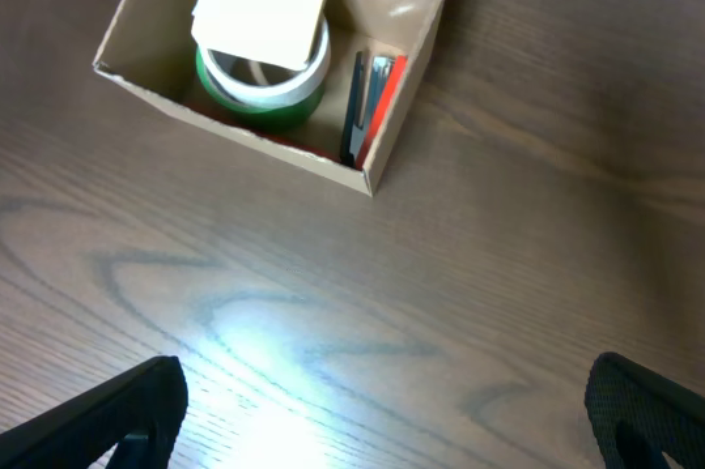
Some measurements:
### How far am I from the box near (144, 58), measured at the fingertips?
314 mm

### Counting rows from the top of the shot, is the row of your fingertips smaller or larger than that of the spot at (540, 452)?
smaller

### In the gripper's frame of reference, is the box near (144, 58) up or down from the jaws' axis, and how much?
up 59 mm

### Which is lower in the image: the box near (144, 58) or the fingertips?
the fingertips

